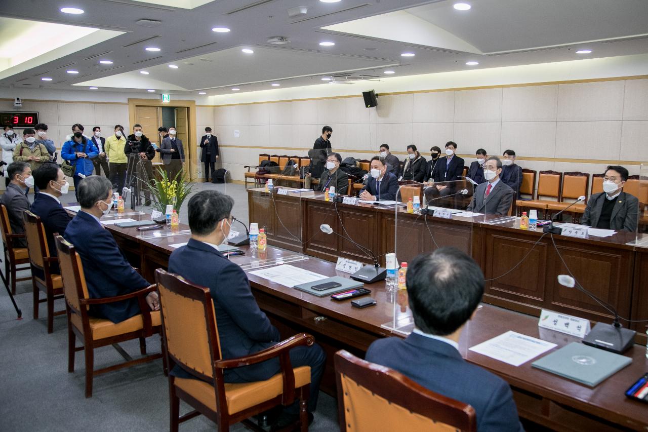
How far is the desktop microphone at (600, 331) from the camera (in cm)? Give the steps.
Opposite edges: (557, 275), (630, 348)
Real span across the view ≈ 38.9 cm
Span in pixels = √((630 − 557)² + (348 − 275)²) = 103 px
Focal length ≈ 510 px
Depth = focal length × real span ÷ span in pixels = 510 × 38.9 ÷ 103 = 192.6 cm
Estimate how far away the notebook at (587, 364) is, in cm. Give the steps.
Opposite edges: (531, 365), (631, 359)
Real span across the view ≈ 34.8 cm
Span in pixels = √((631 − 531)² + (365 − 359)²) = 100 px
Depth = focal length × real span ÷ span in pixels = 510 × 34.8 ÷ 100 = 177.5 cm
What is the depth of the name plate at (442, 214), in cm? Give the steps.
Opposite edges: (433, 212), (451, 215)
Real span across the view ≈ 13.5 cm
Span in pixels = √((451 − 433)² + (215 − 212)²) = 18 px
Depth = focal length × real span ÷ span in pixels = 510 × 13.5 ÷ 18 = 382.5 cm
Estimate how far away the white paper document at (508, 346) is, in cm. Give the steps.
Opposite edges: (469, 349), (557, 345)
Real span across the view ≈ 33.2 cm
Span in pixels = √((557 − 469)² + (349 − 345)²) = 88 px
Depth = focal length × real span ÷ span in pixels = 510 × 33.2 ÷ 88 = 192.4 cm
